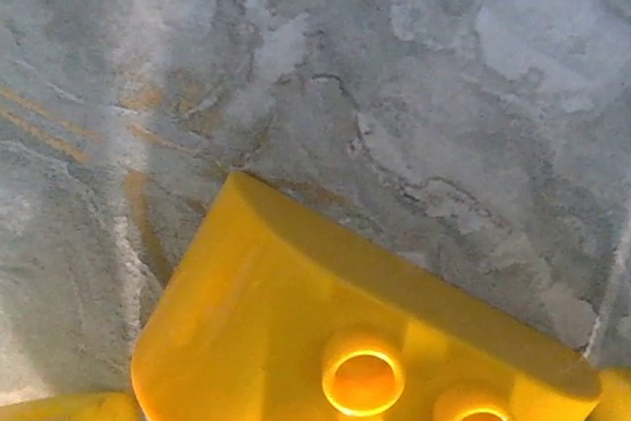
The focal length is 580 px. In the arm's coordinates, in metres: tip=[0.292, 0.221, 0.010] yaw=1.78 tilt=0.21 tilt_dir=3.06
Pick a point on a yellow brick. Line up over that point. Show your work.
Yellow brick: at (308, 316)
Spot straight below the gripper: (359, 399)
Offset right in the image ≈ -0.007 m
Offset up in the image ≈ 0.025 m
Image right, in the arm's axes = (cos(yaw), sin(yaw)) = (cos(1.78), sin(1.78)) = (-0.208, 0.978)
Image up, in the arm's axes = (-sin(yaw), cos(yaw)) = (-0.978, -0.208)
Move = offset right × image right + offset up × image up = -0.007 × (-0.208, 0.978) + 0.025 × (-0.978, -0.208) = (-0.023, -0.012) m
Target = tip + move = (0.292, 0.221) + (-0.023, -0.012) = (0.269, 0.209) m
Length of the move = √((-0.023)² + (-0.012)²) = 0.026 m
Lined up before moving (within 0.02 m)? 0.026 ≥ 0.02, so no
